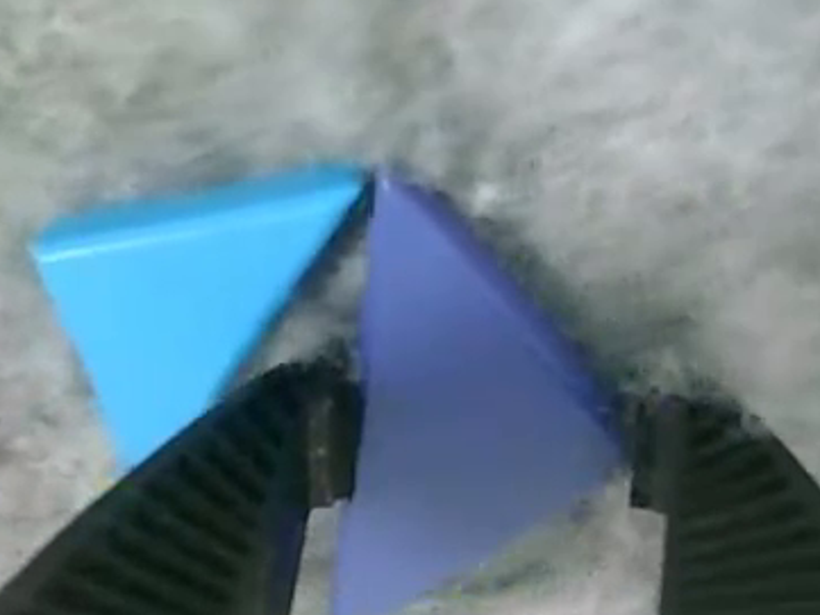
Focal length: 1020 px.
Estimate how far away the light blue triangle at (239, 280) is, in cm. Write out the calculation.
Physical size ~ 3.1 cm
Opposite edges: (76, 350), (335, 240)
Apparent size = sqrt((335 - 76)**2 + (350 - 240)**2) = 281 px
Depth = focal length * physical size / apparent size = 1020 * 3.1 / 281 = 11.3 cm
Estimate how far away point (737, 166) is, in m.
0.106
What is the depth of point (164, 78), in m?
0.103
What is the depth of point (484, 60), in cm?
10.1
